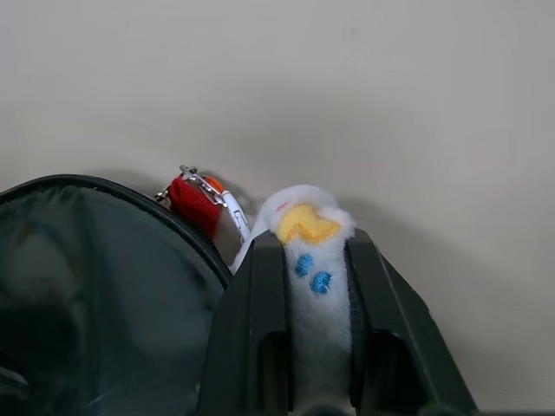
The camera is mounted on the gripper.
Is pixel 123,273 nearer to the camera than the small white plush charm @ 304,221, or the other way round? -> small white plush charm @ 304,221
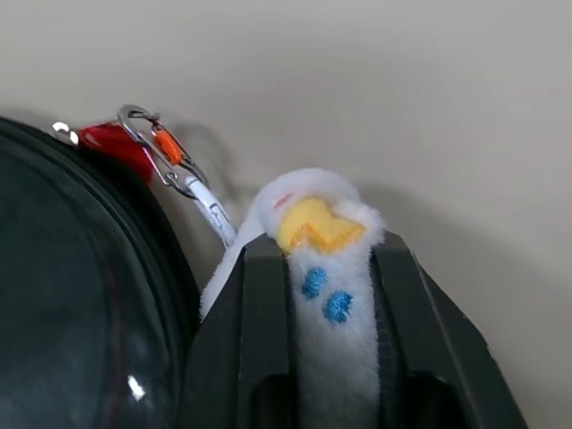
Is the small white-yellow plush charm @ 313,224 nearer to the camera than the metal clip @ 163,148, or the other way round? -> small white-yellow plush charm
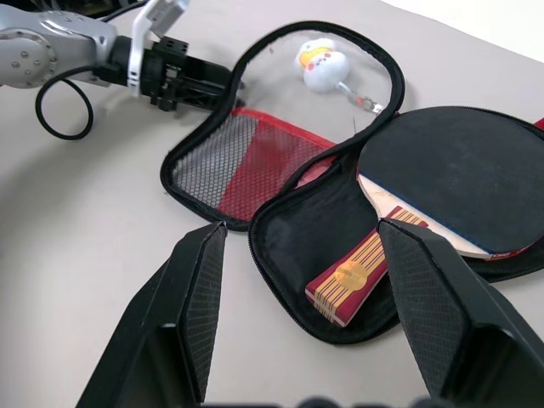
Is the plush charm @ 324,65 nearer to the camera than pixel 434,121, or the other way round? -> pixel 434,121
